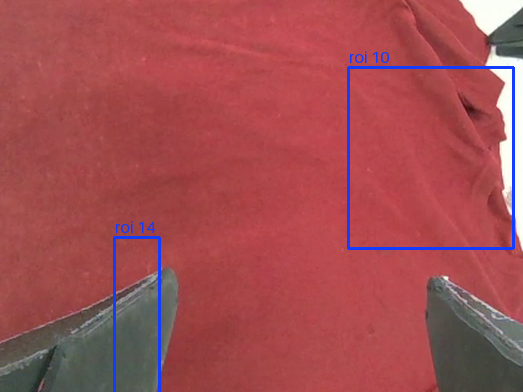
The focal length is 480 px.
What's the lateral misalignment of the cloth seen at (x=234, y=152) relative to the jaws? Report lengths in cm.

Best guess: 6.4 cm to the left.

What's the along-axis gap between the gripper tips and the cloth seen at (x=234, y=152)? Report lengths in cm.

21.1 cm from the fingertips.

